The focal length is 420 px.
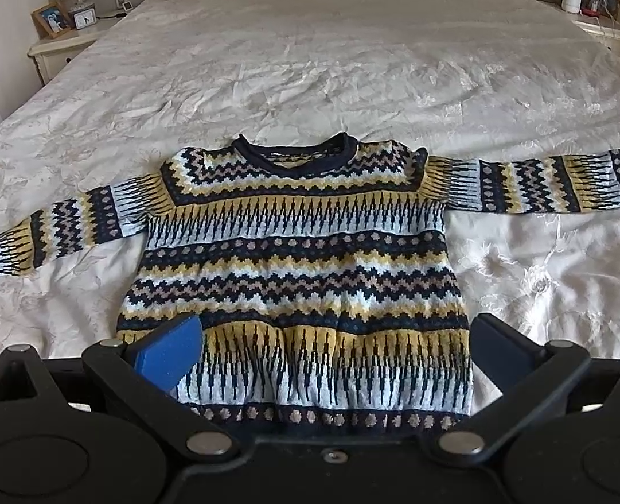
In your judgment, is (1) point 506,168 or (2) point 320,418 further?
(1) point 506,168

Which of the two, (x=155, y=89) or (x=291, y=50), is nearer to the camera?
(x=155, y=89)

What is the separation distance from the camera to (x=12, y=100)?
57.89 inches

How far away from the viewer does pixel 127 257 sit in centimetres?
51.5

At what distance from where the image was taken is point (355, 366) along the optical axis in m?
0.395

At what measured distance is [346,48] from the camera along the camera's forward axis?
0.987 m

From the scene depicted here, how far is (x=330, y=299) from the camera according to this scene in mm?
439

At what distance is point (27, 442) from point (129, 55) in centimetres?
122.3

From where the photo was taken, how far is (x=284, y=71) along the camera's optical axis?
89.4cm

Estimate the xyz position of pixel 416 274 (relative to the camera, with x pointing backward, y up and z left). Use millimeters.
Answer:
(-460, -26, -116)

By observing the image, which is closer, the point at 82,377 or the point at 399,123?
the point at 82,377

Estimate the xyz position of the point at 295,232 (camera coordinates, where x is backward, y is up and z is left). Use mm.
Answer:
(-519, 23, 18)

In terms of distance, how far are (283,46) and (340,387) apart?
921mm

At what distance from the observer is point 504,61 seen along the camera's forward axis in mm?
896

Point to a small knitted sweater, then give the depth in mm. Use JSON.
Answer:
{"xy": [299, 268], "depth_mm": 481}

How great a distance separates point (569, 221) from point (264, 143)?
482 millimetres

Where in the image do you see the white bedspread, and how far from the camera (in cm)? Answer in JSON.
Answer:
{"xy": [563, 291], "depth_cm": 43.8}

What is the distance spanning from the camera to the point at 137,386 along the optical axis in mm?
74

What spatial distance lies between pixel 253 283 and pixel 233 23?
3.392 feet
